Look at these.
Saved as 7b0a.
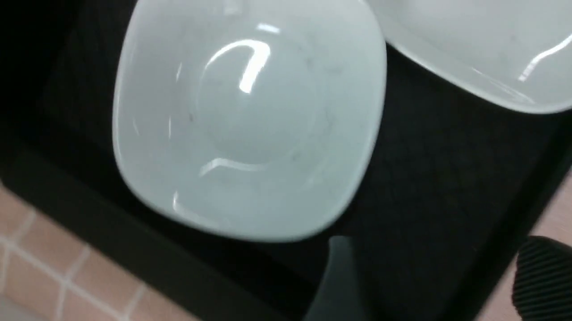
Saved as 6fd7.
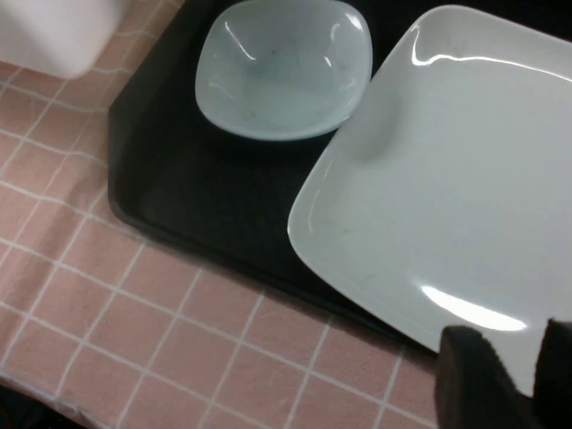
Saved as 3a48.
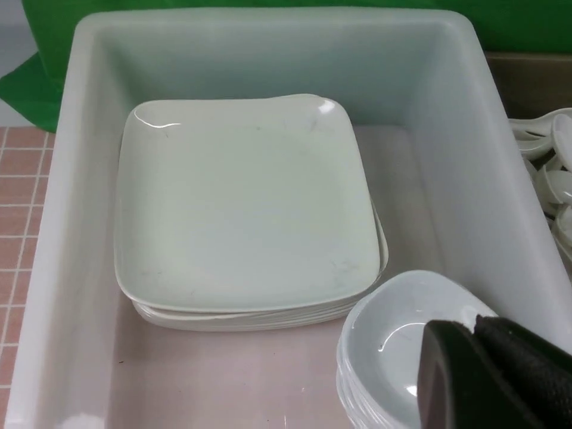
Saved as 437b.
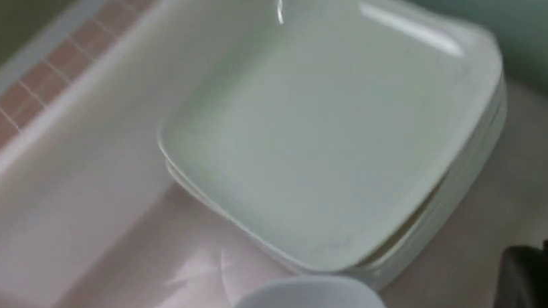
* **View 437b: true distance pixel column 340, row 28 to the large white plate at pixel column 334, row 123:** 10.2 cm.
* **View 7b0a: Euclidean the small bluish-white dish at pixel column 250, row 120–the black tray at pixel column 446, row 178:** 10.6 cm.
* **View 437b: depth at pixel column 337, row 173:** 48.5 cm.
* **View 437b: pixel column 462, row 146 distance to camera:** 44.2 cm.
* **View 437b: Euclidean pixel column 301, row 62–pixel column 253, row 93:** 5.3 cm.
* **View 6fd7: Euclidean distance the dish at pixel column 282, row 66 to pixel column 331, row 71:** 3.9 cm.
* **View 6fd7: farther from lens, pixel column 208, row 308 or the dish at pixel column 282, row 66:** The dish at pixel column 282, row 66.
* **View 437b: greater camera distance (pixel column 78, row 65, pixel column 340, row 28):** Pixel column 78, row 65.
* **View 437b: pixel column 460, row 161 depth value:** 44.9 cm.
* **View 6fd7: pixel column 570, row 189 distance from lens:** 34.6 cm.
